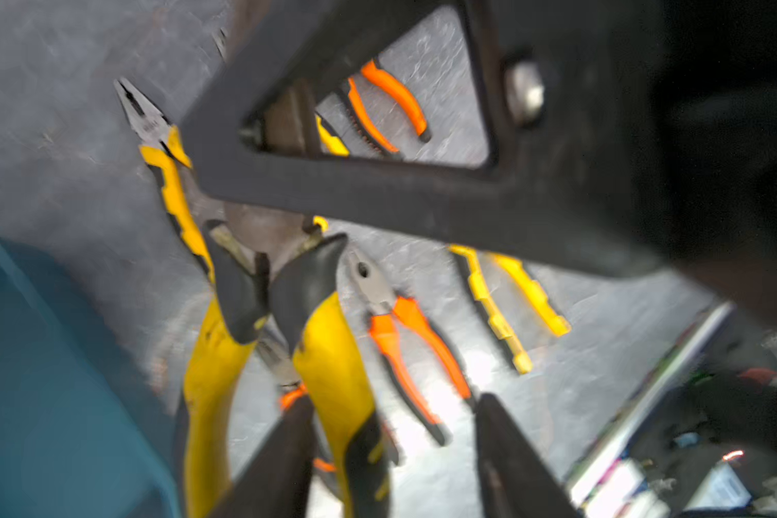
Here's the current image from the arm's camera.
Prompt: Quick one: lateral offset from the jaws to the dark teal storage box at (31, 424)? A rough figure will do.
Response: It's 24 cm to the left.

Prompt: After a 17 cm push forward along its pointing axis, is the end effector still shy of the dark teal storage box at (31, 424)? Return a boolean.
Response: false

Prompt: Per the end effector's camera, does it need to go up or down to point at the dark teal storage box at (31, 424)?
Response: Move the hand down.

Prompt: Fingertips to the orange-handled pliers at (388, 306): how far? A rough figure will do.
Response: That's about 19 cm.

